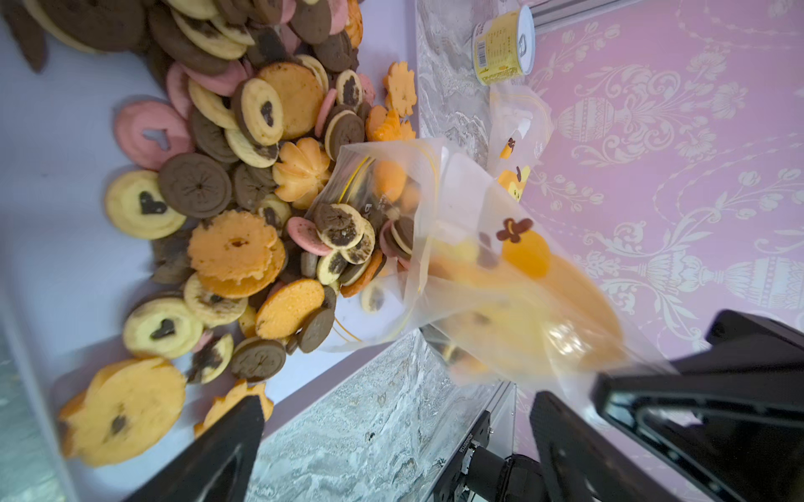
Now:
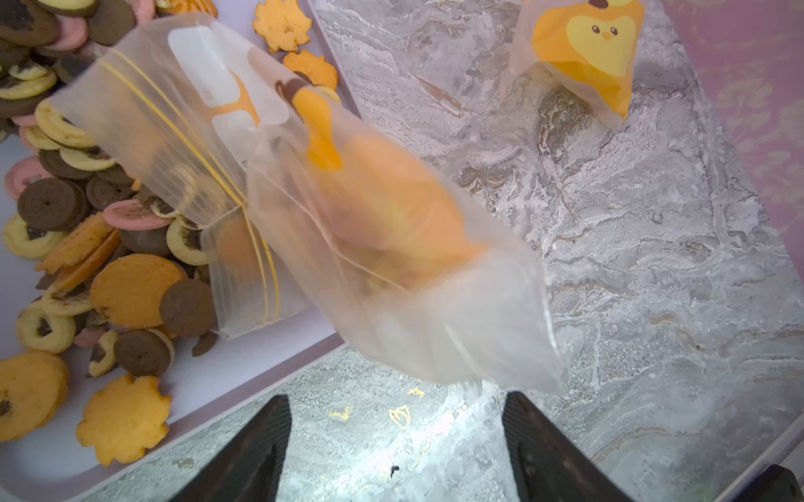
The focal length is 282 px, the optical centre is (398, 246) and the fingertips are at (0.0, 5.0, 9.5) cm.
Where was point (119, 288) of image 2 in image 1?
[282, 305]
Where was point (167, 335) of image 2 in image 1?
[286, 347]
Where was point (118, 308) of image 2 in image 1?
[270, 322]
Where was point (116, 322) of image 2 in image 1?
[262, 333]
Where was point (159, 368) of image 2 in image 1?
[269, 374]
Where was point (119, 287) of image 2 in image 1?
[283, 303]
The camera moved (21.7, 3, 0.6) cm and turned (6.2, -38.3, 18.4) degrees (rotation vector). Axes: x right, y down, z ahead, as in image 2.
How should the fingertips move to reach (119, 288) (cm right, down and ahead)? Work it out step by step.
Match in image 1: (282, 305)
Lens distortion: small
Without the rotation = (282, 305) rotated by (-6.2, 38.3, -18.4) degrees = (506, 340)
Shift in x = 506 - 119 = 387 px
Pixels from centre = 506 - 398 = 108 px
Depth = (focal length * move right - pixels from centre * move ahead) / shift = (282 * 21.7 - 108 * 0.6) / 387 = (6119.4 - 64.8) / 387 = 6054.6 / 387 = 15.6 cm
Right of the camera ~ -15.5 cm
Down from the camera ~ 2.2 cm
Offset = (right, down, depth) - fingertips = (-15.5, 2.2, 15.6) - (0.0, 5.0, 9.5) = (-15.5, -2.8, 6.1) cm
Between the fingers? no
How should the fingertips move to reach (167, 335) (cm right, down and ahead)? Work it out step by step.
Match in image 1: (286, 347)
Lens distortion: small
Without the rotation = (286, 347) rotated by (-6.2, 38.3, -18.4) degrees = (524, 385)
Shift in x = 524 - 167 = 357 px
Pixels from centre = 524 - 398 = 126 px
Depth = (focal length * move right - pixels from centre * move ahead) / shift = (282 * 21.7 - 126 * 0.6) / 357 = (6119.4 - 75.6) / 357 = 6043.8 / 357 = 16.9 cm
Right of the camera ~ -13.9 cm
Down from the camera ~ 5.0 cm
Offset = (right, down, depth) - fingertips = (-13.9, 5.0, 16.9) - (0.0, 5.0, 9.5) = (-13.9, 0.0, 7.4) cm
Between the fingers? no
